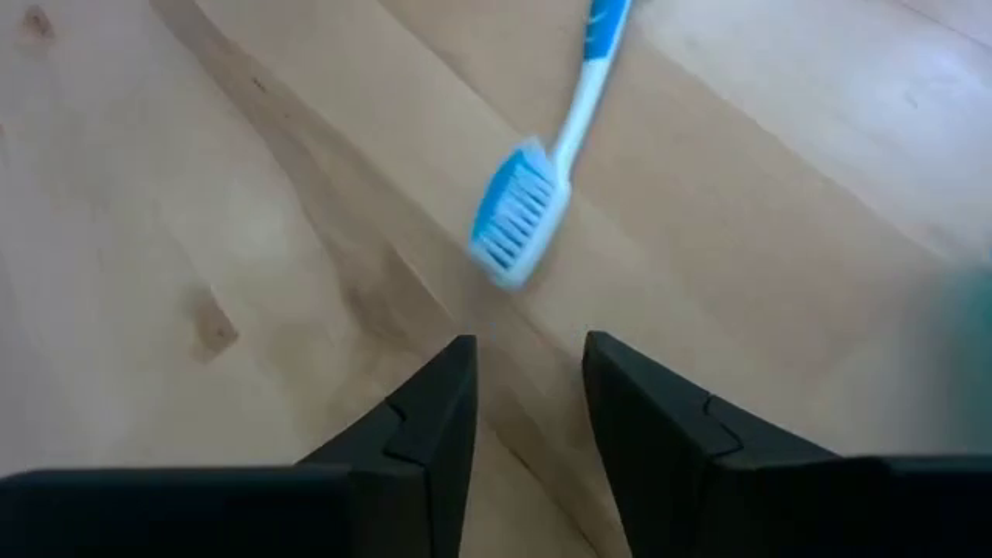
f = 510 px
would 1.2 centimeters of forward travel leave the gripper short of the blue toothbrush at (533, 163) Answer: yes
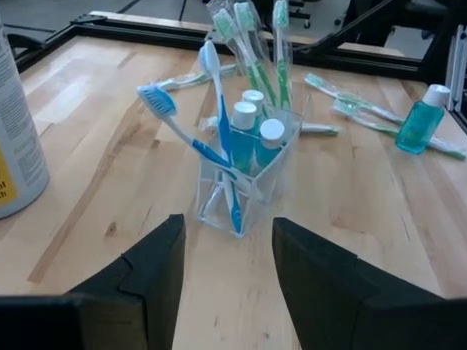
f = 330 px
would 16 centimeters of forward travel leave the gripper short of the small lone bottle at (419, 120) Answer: yes
